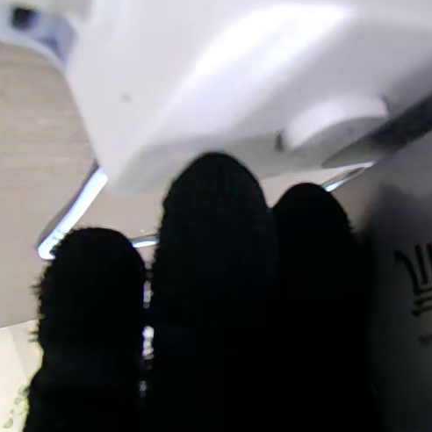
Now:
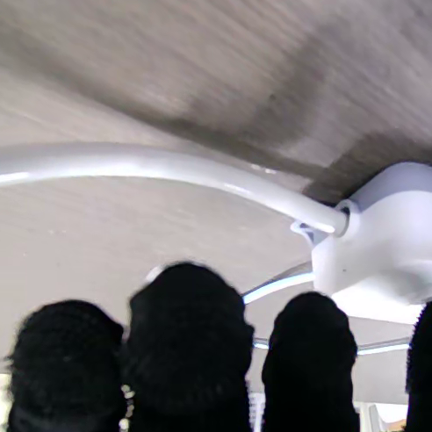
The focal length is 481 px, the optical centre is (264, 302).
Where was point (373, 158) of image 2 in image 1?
out of view
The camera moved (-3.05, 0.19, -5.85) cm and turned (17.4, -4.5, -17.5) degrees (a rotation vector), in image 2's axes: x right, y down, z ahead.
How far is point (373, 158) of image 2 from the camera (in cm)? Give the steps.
In image 1: out of view, so can't triangulate
Estimated depth ≈ 11.6 cm
